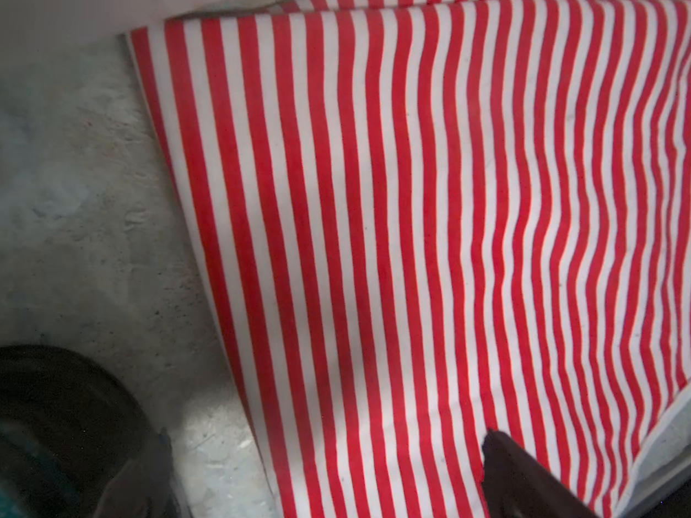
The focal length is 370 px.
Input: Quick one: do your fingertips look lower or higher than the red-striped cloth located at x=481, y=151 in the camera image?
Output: In the camera image, the fingertips appear lower than the red-striped cloth located at x=481, y=151.
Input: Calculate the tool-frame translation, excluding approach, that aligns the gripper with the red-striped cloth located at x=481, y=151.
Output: 0.059 meters to the right and 0.053 meters up, then it's aligned.
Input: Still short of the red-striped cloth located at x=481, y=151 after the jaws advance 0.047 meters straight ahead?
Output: Yes
